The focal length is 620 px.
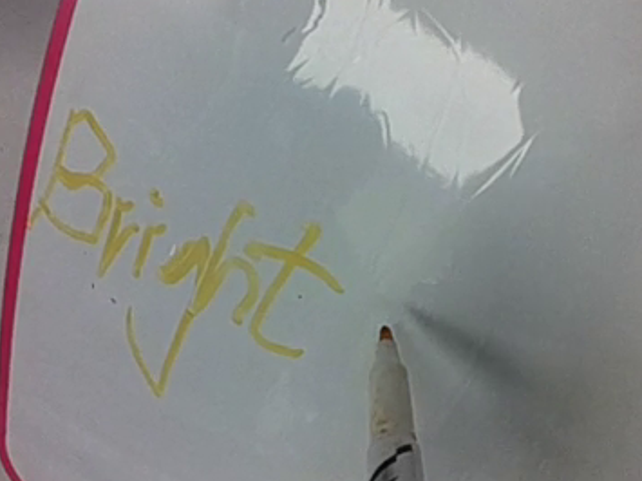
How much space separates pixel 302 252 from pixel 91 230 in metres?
0.07

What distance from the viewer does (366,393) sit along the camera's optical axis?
15.9 centimetres

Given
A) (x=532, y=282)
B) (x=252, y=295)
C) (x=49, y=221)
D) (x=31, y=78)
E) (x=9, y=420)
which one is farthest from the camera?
(x=31, y=78)

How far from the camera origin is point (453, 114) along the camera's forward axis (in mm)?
132

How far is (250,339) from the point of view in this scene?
16.7cm

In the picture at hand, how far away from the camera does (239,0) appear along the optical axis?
0.470ft

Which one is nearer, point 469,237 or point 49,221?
point 469,237

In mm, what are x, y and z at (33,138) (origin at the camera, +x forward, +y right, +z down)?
(179, -90, -31)

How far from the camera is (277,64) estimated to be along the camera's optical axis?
144mm

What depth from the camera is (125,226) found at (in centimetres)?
17.4

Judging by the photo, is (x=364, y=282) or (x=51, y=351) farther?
(x=51, y=351)

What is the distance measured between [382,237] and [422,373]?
36 millimetres

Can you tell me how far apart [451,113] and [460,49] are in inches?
0.56

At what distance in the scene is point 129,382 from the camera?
0.19 meters

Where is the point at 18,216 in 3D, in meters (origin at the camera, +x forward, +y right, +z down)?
(0.190, -0.100, -0.008)

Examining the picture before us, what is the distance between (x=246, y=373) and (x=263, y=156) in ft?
0.20

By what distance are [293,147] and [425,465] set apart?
9.0 cm

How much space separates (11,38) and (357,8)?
394 mm

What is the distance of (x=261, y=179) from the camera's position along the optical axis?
15.4 cm

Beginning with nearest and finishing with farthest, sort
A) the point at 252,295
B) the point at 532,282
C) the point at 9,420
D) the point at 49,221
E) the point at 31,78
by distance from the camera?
1. the point at 532,282
2. the point at 252,295
3. the point at 49,221
4. the point at 9,420
5. the point at 31,78

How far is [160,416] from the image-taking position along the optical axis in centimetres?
18.8

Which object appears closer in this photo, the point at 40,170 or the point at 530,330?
the point at 530,330

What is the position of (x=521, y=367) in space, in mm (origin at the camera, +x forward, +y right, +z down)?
(141, 47, 31)
